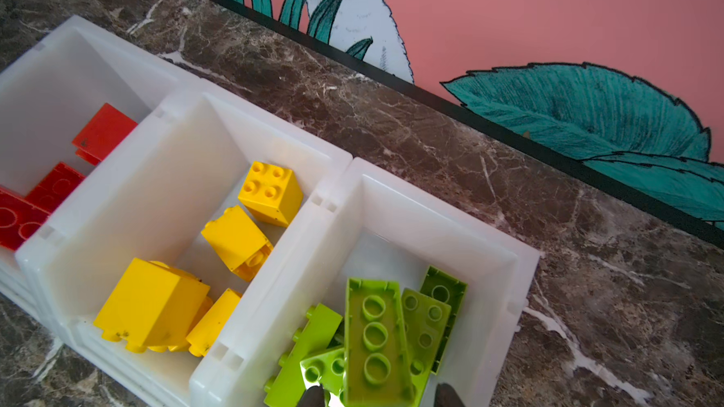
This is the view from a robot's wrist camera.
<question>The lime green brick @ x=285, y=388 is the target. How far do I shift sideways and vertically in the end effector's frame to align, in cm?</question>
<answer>Left: 5.4 cm and down: 6.2 cm.</answer>
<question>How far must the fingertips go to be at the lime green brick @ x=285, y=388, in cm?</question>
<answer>9.7 cm.</answer>
